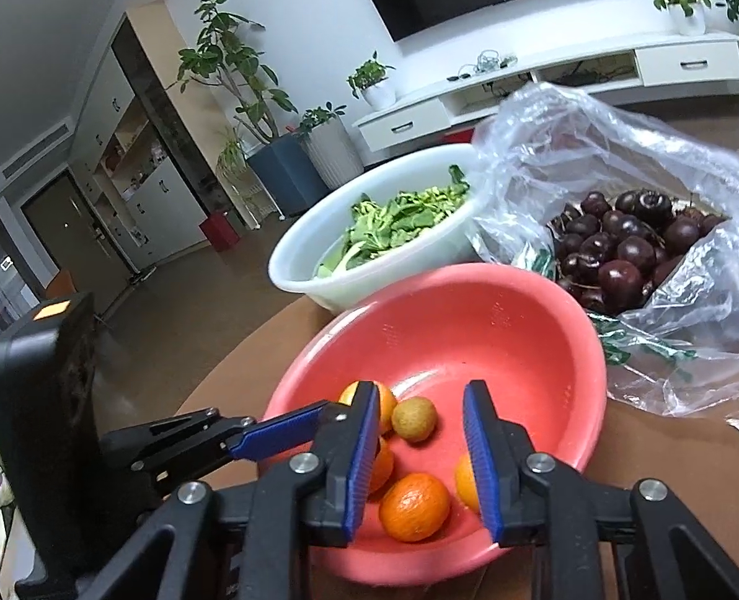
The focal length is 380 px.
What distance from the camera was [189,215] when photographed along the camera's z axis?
11.084 feet

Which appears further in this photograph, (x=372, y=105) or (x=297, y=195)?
(x=297, y=195)

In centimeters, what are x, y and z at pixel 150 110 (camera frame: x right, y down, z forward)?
(-197.3, -161.3, 261.4)

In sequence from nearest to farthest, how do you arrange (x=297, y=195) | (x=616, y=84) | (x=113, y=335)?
(x=616, y=84), (x=297, y=195), (x=113, y=335)

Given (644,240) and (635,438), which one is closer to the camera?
(635,438)

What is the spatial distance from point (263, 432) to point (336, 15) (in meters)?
2.37

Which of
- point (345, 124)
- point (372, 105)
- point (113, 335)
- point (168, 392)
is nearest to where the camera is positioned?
point (168, 392)

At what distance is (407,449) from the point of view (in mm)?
224

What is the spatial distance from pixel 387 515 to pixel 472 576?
0.178 feet

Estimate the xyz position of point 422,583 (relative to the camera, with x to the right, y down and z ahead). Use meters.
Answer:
(0.016, 0.104, 0.110)

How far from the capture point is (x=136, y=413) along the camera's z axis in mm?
1794

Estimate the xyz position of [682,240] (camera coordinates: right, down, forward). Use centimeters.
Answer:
(19.7, -3.8, 17.9)

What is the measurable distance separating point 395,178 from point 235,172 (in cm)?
262.0

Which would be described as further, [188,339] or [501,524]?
[188,339]

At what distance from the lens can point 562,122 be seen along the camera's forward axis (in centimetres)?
19.3

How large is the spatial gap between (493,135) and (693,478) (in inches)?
9.51

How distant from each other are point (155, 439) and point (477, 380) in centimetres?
15.5

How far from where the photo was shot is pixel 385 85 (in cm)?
184.3

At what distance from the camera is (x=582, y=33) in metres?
1.32

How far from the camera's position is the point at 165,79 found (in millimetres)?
2300

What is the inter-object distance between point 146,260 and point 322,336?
17.351 feet

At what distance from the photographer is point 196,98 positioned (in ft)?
8.21

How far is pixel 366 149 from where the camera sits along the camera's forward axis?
91.55 inches
